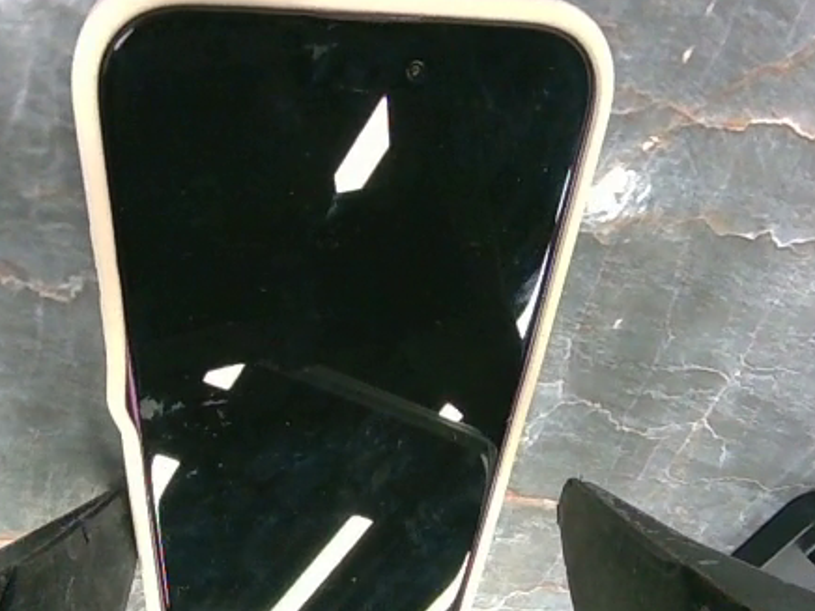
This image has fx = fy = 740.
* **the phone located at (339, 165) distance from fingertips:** 6.8 cm
